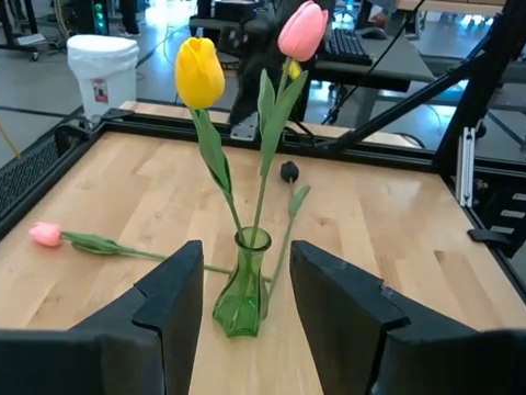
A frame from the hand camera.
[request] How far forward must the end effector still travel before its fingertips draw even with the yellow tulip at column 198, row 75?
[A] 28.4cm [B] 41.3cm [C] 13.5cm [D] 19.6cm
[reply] C
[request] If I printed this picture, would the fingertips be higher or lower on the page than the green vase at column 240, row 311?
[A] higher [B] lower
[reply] A
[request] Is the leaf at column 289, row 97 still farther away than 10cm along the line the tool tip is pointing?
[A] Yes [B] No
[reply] A
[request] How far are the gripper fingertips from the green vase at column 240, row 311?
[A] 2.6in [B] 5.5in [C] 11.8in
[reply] C
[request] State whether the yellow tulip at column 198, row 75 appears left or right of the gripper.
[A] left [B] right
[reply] A
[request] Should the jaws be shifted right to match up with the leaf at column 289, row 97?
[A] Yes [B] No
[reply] A
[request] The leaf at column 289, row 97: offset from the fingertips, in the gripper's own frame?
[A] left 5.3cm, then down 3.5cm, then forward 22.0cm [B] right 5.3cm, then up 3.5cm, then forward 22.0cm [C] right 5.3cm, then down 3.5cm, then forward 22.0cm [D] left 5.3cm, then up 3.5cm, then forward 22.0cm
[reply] B
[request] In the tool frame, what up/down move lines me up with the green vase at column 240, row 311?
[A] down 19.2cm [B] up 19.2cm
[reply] A
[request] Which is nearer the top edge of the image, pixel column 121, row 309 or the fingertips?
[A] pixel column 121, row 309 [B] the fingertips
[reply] B
